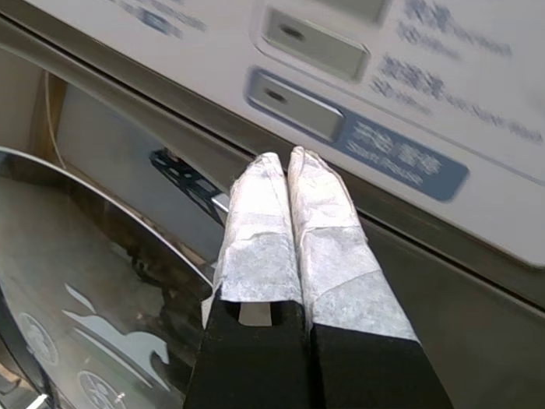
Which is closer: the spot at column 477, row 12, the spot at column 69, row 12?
From the camera's viewpoint, the closer of the spot at column 477, row 12 and the spot at column 69, row 12 is the spot at column 477, row 12.

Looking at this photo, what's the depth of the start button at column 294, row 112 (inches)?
The camera sees the start button at column 294, row 112 at a depth of 5.9 inches.

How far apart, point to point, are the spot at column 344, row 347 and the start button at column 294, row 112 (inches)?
The estimated distance from the start button at column 294, row 112 to the spot at column 344, row 347 is 3.5 inches.

